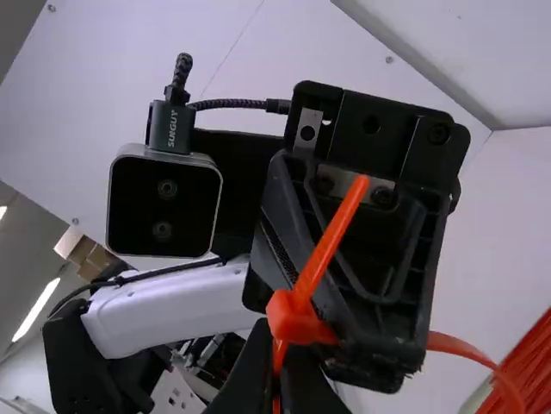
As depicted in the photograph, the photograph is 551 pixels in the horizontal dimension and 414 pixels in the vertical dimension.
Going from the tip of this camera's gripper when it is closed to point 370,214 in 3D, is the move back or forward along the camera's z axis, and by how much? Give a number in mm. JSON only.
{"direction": "forward", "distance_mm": 20}

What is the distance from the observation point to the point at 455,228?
27.34 inches

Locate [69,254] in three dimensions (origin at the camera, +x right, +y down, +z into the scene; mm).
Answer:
(-1730, 358, 2794)

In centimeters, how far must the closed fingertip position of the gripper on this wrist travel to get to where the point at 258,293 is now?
5.1

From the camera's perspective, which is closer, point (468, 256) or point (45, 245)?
point (468, 256)

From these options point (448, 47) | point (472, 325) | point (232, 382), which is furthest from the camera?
point (448, 47)

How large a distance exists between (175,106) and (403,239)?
0.322 feet

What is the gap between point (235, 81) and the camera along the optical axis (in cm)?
76.4

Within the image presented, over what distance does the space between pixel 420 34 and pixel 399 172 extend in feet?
2.329

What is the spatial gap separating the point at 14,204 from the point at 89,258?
2.626 feet

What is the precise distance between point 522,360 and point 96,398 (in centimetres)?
47.1

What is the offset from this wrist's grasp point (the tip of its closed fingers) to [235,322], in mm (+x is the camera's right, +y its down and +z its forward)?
(-32, 51, 165)

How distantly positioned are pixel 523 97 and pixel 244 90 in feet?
1.876

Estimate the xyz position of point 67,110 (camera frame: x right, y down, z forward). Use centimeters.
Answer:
(-47.9, -22.9, 76.6)

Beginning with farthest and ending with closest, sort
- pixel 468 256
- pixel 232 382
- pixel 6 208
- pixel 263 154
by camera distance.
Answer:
pixel 6 208 → pixel 468 256 → pixel 263 154 → pixel 232 382

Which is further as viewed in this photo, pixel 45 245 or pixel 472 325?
pixel 45 245

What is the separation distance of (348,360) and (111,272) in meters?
0.309

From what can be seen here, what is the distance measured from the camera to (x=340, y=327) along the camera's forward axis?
0.067m

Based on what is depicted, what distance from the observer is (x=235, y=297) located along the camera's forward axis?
0.827ft

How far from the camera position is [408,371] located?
6.3 cm

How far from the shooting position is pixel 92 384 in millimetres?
276

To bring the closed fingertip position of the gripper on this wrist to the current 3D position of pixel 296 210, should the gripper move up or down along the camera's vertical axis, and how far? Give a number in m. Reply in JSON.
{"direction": "up", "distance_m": 0.035}

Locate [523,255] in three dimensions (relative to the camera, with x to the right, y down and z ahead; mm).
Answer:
(376, 68, 509)

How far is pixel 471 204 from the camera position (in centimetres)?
69.9

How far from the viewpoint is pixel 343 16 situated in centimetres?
74.7

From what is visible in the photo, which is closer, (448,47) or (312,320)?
(312,320)

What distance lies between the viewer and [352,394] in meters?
0.655
